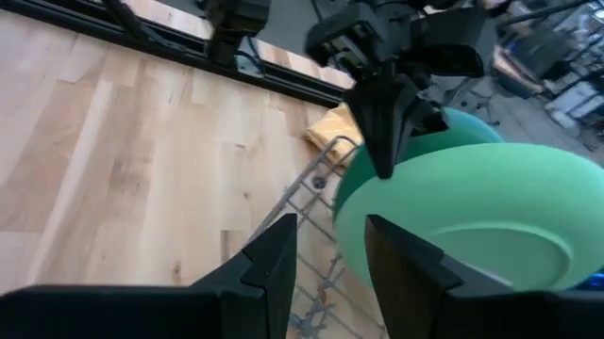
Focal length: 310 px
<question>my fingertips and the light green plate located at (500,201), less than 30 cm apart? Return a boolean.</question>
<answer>True</answer>
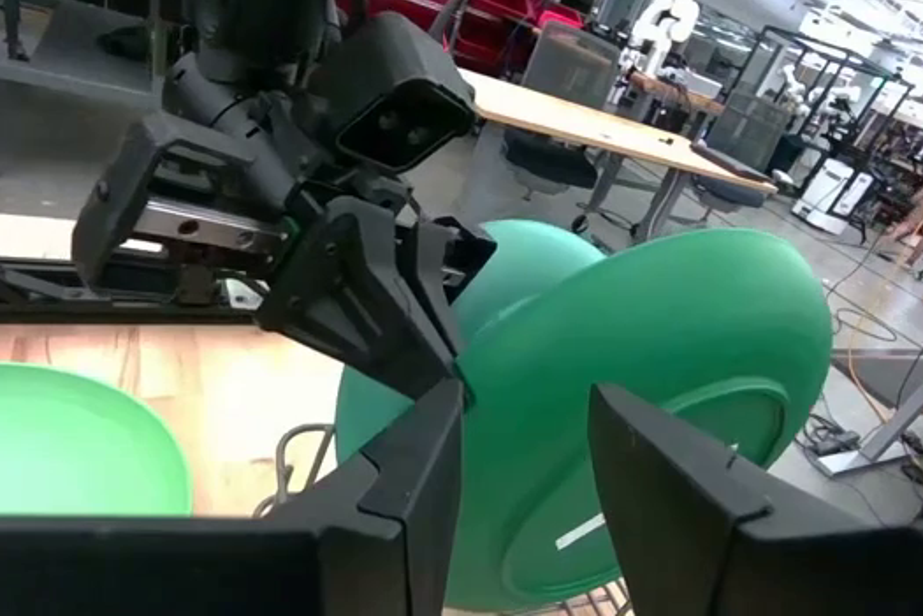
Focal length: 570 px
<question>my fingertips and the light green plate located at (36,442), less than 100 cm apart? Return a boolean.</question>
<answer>True</answer>
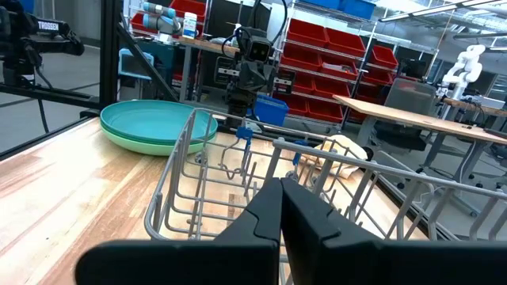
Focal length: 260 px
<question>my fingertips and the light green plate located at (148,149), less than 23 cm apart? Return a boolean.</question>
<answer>False</answer>
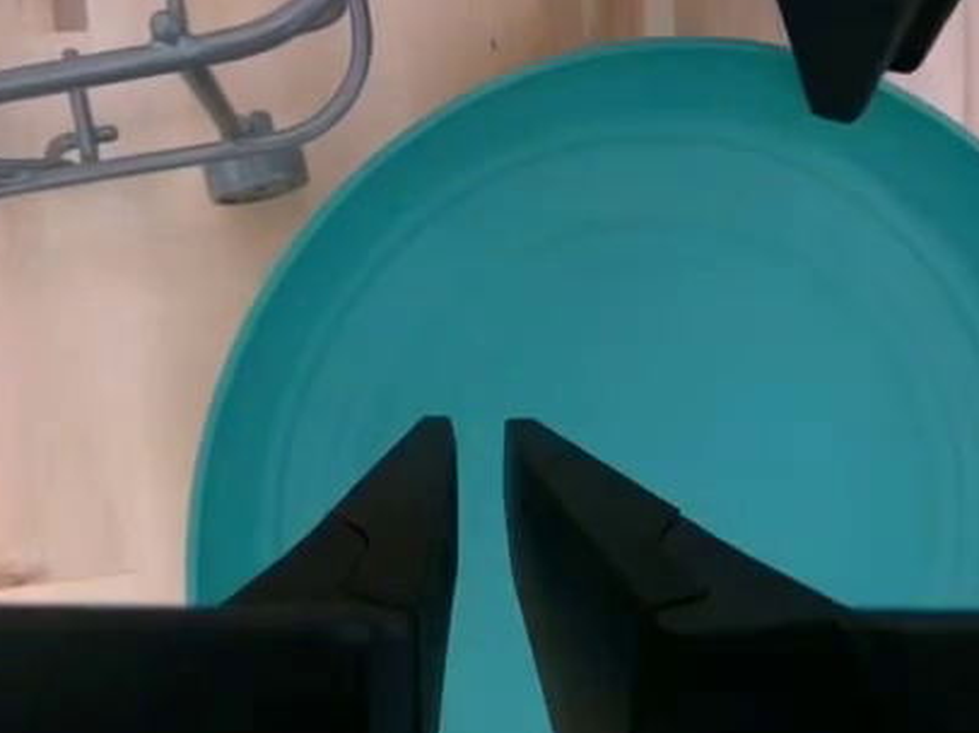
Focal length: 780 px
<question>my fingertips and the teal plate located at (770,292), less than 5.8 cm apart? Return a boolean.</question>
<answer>False</answer>
